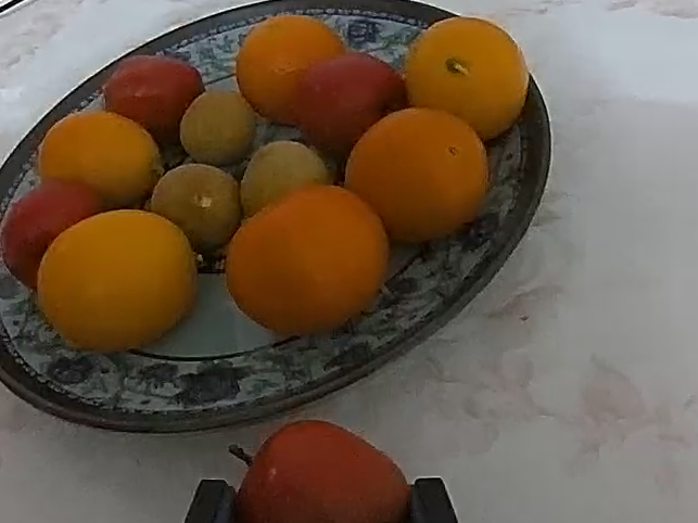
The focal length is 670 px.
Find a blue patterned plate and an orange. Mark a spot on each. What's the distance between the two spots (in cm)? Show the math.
Blue patterned plate: at (217, 369), depth ≈ 15.4 cm
Orange: at (308, 262), depth ≈ 13.6 cm
Gap across the image ≈ 3.2 cm
Depth gap = 15.4 - 13.6 = 1.8 cm
Distance = sqrt(gap across the image^2 + depth gap^2) = sqrt(3.2^2 + 1.8^2) = 3.7 cm
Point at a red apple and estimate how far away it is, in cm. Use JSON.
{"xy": [49, 207], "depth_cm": 16.6}
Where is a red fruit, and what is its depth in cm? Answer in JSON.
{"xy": [320, 507], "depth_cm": 11.0}
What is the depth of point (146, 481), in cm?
14.9
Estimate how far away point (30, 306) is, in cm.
18.0
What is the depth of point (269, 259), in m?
0.139
